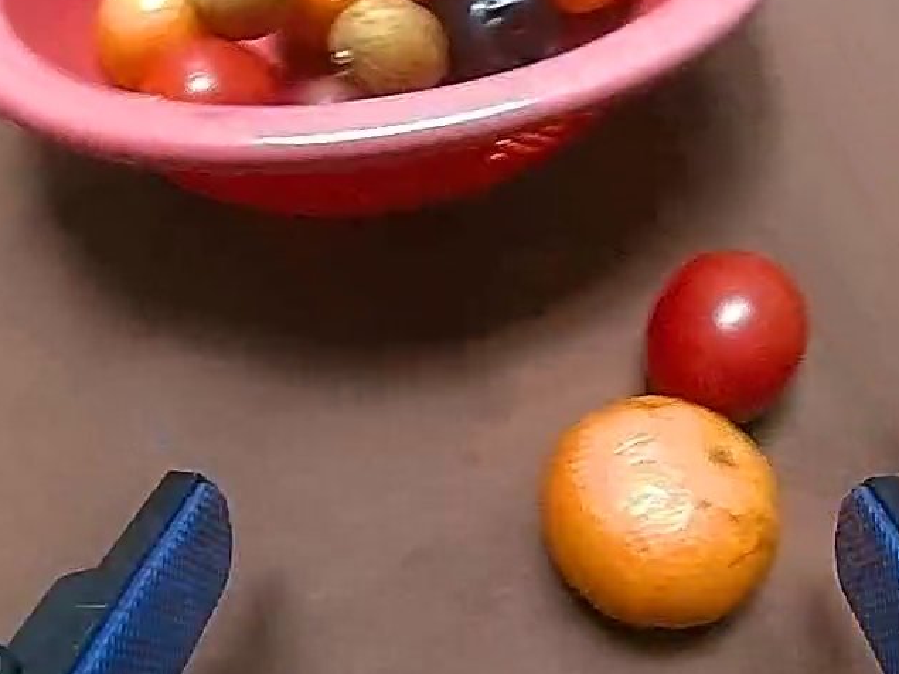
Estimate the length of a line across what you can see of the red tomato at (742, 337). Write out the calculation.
True span ~ 2.8 cm
Endpoints: (653, 306), (802, 358)
Apparent span = sqrt((802 - 653)**2 + (358 - 306)**2) = 158 px
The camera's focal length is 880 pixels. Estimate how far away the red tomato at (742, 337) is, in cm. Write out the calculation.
Distance from the camera = focal length * true span / apparent span = 880 * 2.8 / 158 = 15.6 cm
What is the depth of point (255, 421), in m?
0.156
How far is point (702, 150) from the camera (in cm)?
20.4
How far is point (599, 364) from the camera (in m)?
0.167
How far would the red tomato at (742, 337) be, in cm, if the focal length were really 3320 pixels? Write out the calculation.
Distance from the camera = focal length * true span / apparent span = 3320 * 2.8 / 158 = 58.8 cm
